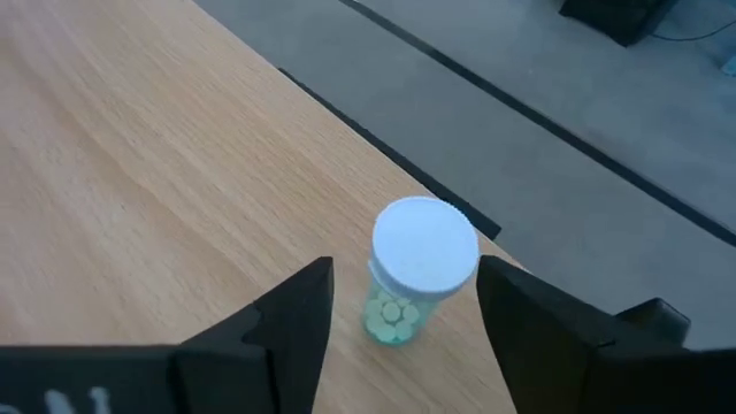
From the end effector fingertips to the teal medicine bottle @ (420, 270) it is 0.021 m.
